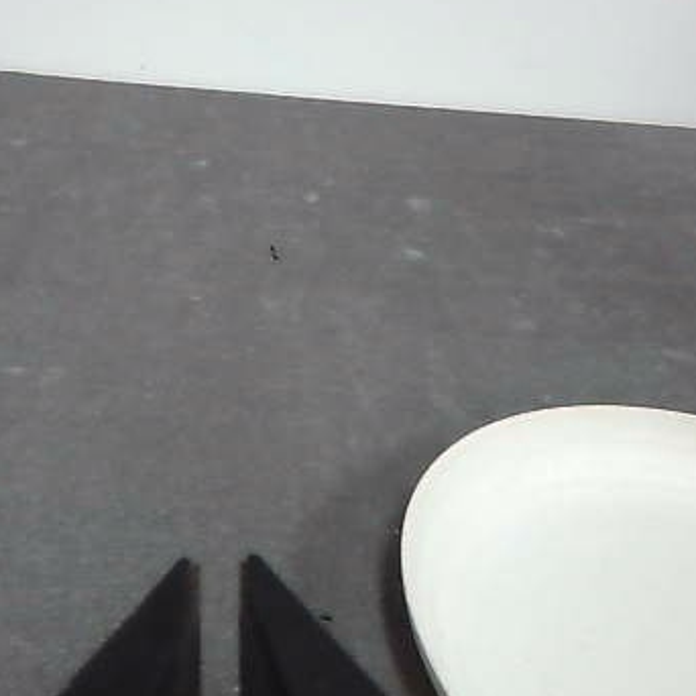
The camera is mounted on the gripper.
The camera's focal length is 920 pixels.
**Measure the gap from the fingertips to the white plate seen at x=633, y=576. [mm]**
230 millimeters

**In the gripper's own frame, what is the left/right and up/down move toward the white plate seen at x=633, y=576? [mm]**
right 135 millimeters, down 102 millimeters

